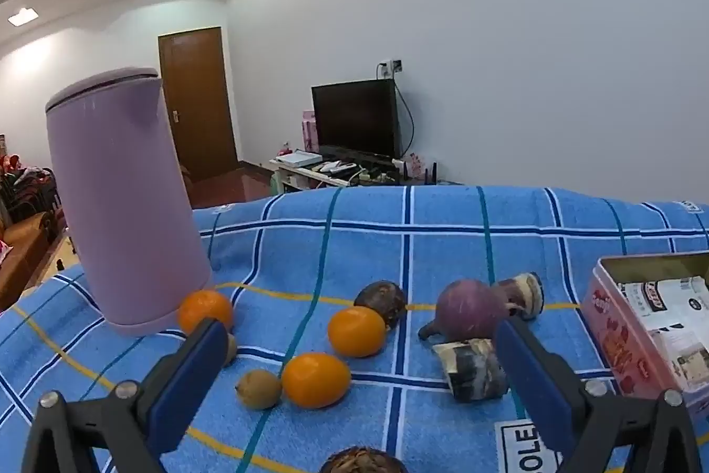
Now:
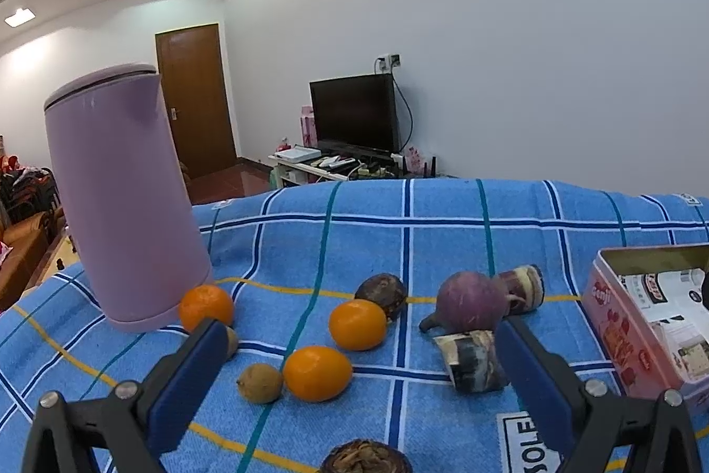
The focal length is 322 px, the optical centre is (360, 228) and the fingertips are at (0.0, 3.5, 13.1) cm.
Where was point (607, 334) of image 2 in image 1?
[607, 342]
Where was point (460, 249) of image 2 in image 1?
[460, 257]
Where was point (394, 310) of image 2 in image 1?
[393, 317]
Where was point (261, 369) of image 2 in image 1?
[259, 375]
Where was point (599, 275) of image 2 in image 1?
[599, 283]
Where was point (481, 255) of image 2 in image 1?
[481, 263]
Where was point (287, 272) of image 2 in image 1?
[286, 278]
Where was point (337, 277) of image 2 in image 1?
[337, 284]
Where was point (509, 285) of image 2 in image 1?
[508, 293]
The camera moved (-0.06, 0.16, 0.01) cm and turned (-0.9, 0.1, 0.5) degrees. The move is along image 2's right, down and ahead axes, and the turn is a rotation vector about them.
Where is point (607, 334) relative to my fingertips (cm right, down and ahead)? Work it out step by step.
In image 1: (607, 342)
Lens distortion: too large to triangulate
Estimated depth: about 17.7 cm
Right of the camera: about 18.4 cm
Down from the camera: about 7.9 cm
Offset = (right, down, depth) - fingertips = (18.4, 7.9, 17.7) - (0.0, 3.5, 13.1) = (18.4, 4.4, 4.6) cm
If I closed now, would that point be between the fingertips? no
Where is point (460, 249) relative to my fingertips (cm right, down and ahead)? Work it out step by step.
In image 1: (460, 257)
Lens distortion: small
Without the rotation = (460, 257) rotated by (0.9, -0.1, -0.5) degrees = (459, 251)
Shift in y = 251 - 249 = 2 px, too small to triangulate
Estimated depth: about 28.6 cm
Right of the camera: about 9.2 cm
Down from the camera: about 2.0 cm
Offset = (right, down, depth) - fingertips = (9.2, 2.0, 28.6) - (0.0, 3.5, 13.1) = (9.2, -1.5, 15.5) cm
If I closed now, would that point be between the fingertips? no
